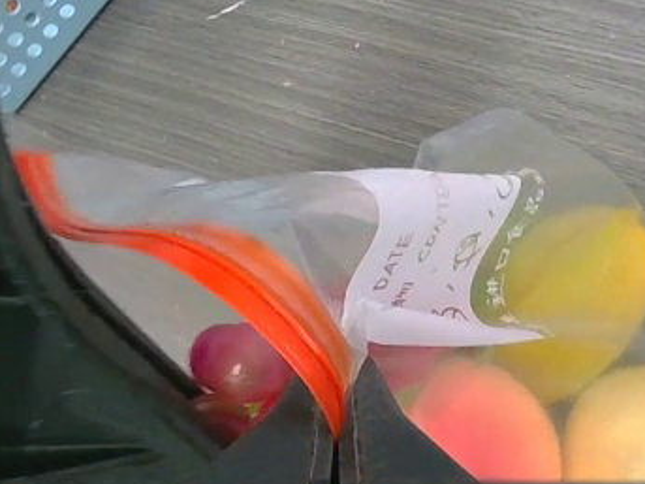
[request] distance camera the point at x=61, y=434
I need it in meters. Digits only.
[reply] 0.149
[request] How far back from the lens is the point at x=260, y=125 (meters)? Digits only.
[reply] 0.402
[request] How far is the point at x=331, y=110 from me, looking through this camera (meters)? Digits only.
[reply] 0.389
